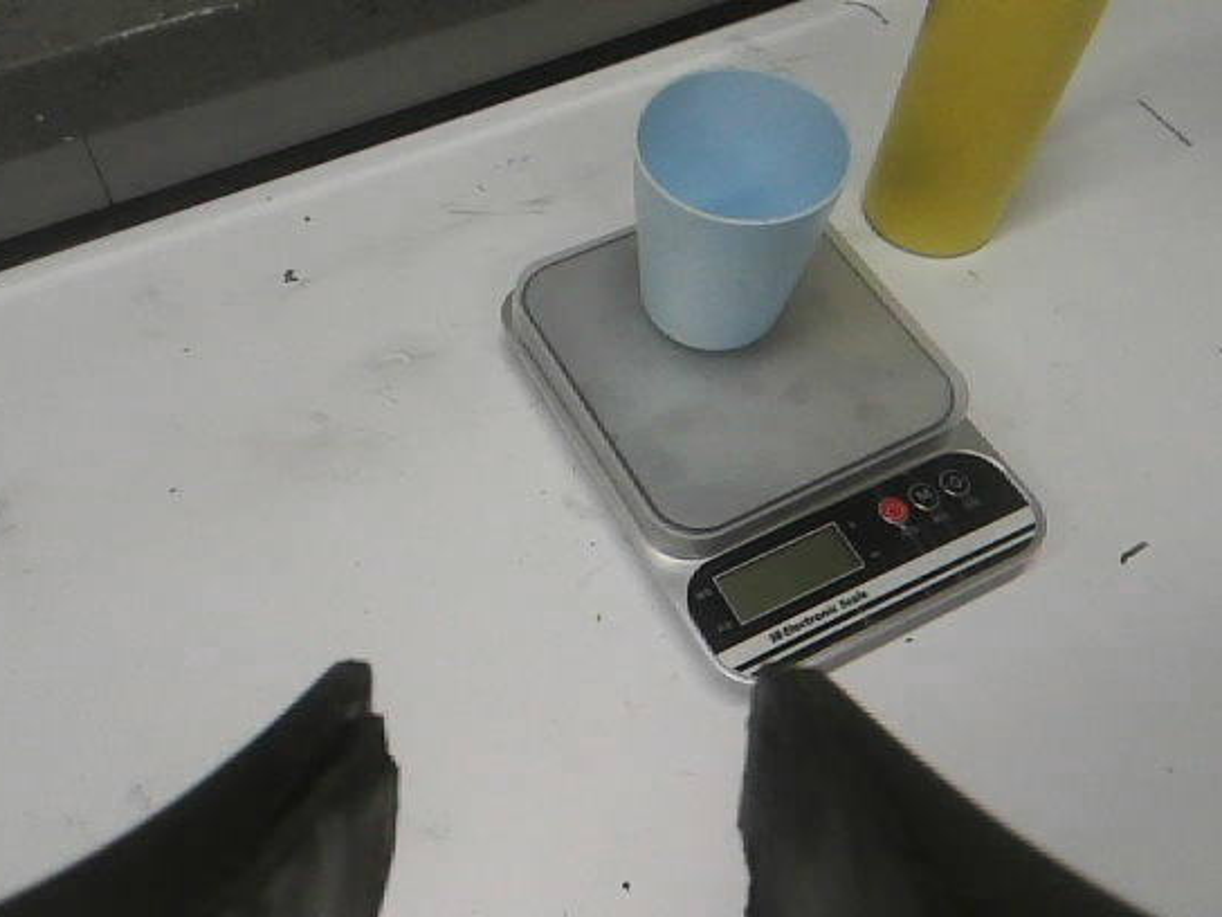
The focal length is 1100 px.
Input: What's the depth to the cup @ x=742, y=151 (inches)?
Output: 16.3 inches.
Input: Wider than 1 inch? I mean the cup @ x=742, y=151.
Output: Yes.
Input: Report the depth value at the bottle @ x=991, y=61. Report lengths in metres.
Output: 0.428 metres.
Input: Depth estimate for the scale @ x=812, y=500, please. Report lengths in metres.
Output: 0.411 metres.
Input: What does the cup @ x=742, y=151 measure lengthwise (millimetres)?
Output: 98 millimetres.
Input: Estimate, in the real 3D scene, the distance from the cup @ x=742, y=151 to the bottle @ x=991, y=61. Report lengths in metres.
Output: 0.106 metres.
